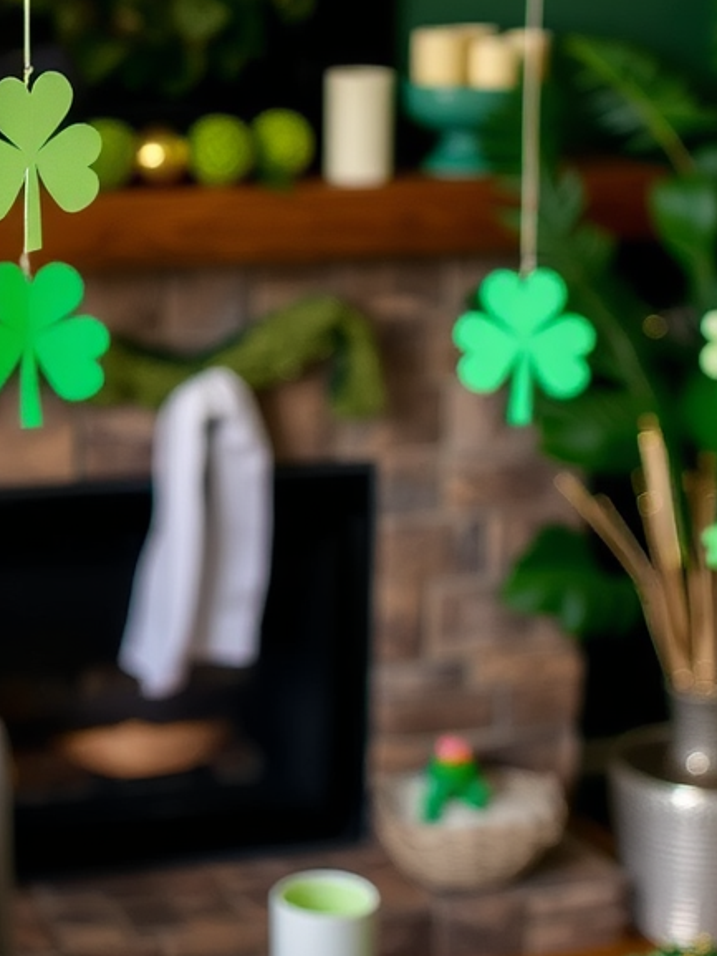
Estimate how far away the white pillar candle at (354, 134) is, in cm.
362.1
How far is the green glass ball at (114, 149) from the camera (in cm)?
349.0
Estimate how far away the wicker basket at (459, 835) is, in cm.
355.7
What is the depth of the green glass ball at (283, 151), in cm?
359.0
